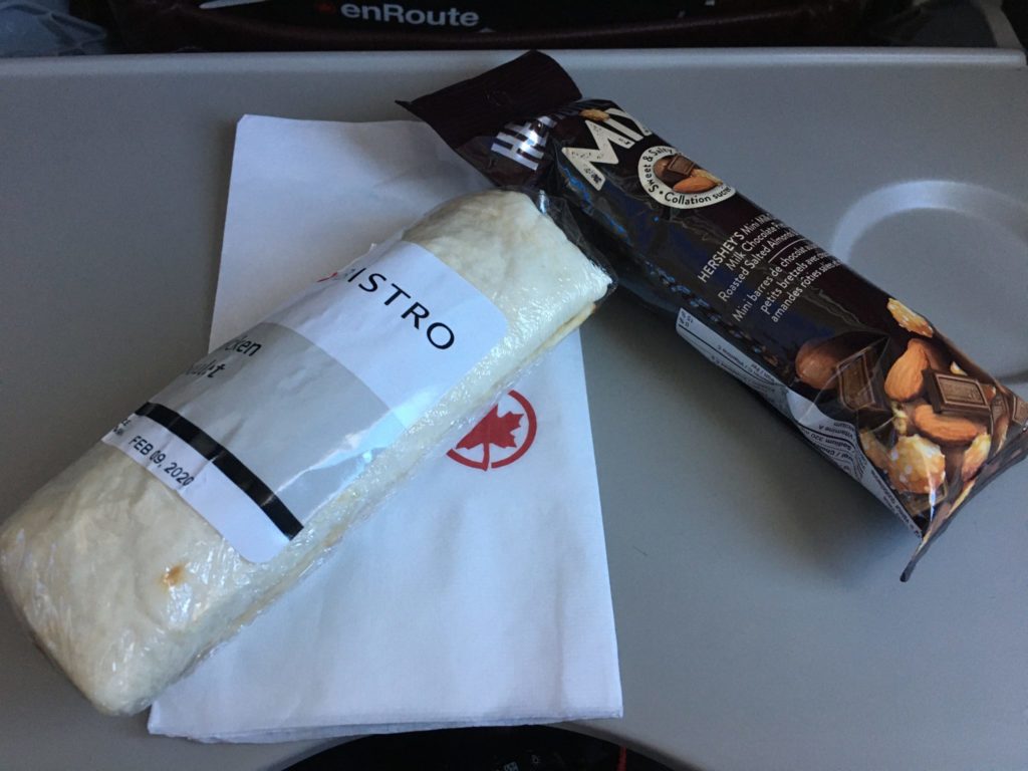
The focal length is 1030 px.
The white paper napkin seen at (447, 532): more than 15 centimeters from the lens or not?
yes
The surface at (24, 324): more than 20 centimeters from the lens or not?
yes
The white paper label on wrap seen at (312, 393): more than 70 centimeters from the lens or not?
no
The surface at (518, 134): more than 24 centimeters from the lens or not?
yes
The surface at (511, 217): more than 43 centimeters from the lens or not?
no
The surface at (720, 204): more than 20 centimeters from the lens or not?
yes
